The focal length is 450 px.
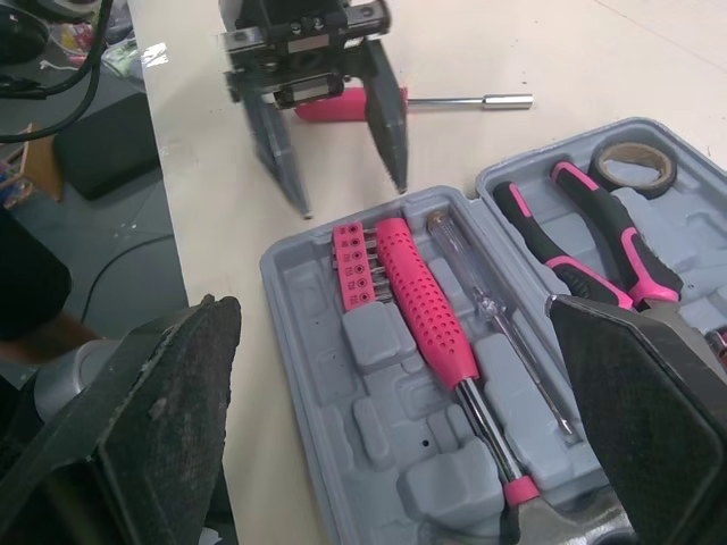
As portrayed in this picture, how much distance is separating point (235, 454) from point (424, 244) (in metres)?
0.14

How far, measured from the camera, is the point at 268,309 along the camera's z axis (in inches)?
9.73

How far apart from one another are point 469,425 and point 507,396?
0.76 inches

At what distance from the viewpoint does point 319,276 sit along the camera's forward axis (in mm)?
248

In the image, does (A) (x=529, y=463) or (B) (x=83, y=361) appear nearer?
(A) (x=529, y=463)

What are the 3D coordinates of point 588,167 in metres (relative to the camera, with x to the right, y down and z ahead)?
(0.131, -0.062, 0.259)

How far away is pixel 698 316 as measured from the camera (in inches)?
7.68

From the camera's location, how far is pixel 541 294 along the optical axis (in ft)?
0.67

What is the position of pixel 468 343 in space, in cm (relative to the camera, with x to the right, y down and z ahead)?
(4.7, 3.1, 20.0)

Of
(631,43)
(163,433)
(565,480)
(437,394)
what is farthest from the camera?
(631,43)

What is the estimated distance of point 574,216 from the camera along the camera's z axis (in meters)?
0.24

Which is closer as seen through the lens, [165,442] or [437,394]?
[165,442]

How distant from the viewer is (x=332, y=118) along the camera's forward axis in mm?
331

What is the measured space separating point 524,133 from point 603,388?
0.835 feet

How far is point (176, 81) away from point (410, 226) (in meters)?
0.30

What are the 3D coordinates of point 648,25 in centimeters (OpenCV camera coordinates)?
(22.2, -19.4, 34.5)

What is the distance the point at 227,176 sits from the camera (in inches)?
12.60

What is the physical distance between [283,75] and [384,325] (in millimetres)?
124

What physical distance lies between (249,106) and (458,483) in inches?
7.14

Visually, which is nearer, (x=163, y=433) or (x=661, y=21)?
(x=163, y=433)

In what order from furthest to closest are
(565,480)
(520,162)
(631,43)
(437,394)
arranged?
(631,43) > (520,162) > (437,394) > (565,480)

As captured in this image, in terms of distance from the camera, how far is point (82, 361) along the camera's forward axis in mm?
371

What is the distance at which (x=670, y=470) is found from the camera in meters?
0.06
